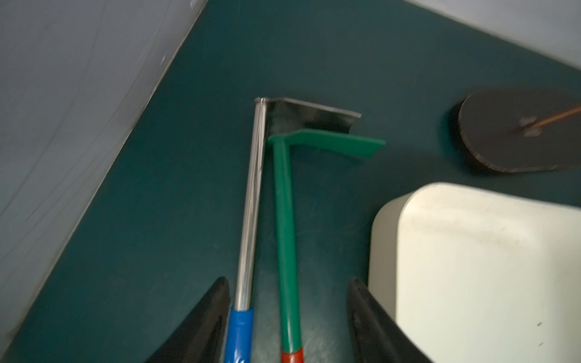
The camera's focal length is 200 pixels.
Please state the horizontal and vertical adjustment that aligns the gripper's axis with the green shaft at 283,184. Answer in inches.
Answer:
0.2 to the left, then 1.4 down
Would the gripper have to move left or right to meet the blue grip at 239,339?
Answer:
left
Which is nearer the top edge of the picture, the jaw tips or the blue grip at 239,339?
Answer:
The jaw tips
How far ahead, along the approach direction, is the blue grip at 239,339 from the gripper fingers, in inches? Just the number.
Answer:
2.1
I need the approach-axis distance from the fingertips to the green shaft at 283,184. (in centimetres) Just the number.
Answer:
16.1
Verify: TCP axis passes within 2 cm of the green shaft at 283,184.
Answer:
No
